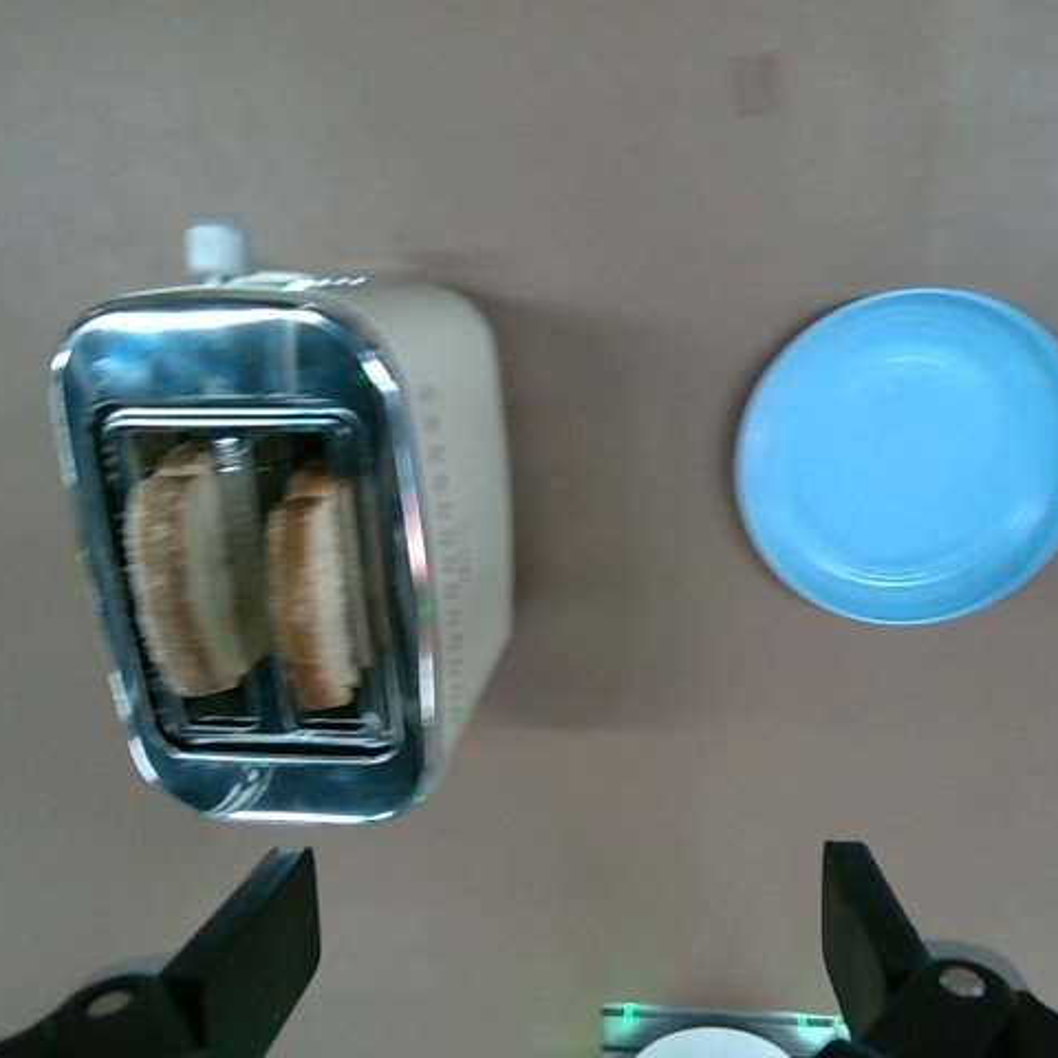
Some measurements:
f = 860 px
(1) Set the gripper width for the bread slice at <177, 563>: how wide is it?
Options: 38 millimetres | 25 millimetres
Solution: 38 millimetres
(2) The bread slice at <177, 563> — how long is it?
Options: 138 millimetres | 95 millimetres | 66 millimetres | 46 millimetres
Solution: 95 millimetres
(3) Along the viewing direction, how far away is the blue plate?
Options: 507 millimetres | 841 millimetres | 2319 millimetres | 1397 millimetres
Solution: 507 millimetres
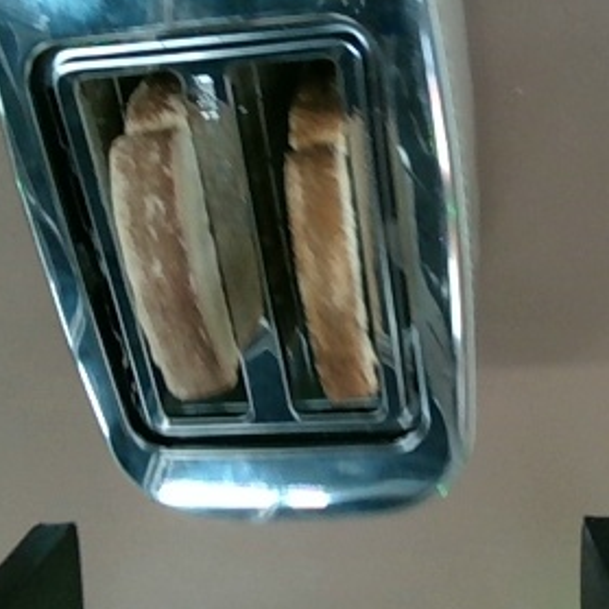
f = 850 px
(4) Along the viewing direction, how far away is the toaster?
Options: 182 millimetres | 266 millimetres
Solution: 266 millimetres
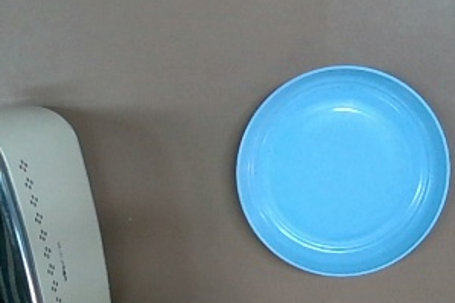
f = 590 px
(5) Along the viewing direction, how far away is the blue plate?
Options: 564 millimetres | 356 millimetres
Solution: 564 millimetres
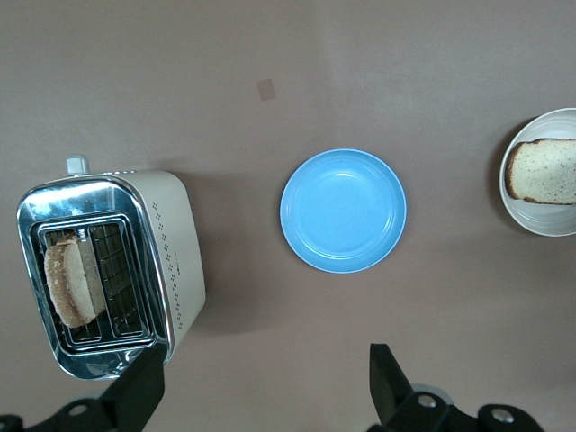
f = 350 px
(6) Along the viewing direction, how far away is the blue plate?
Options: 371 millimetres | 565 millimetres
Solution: 565 millimetres
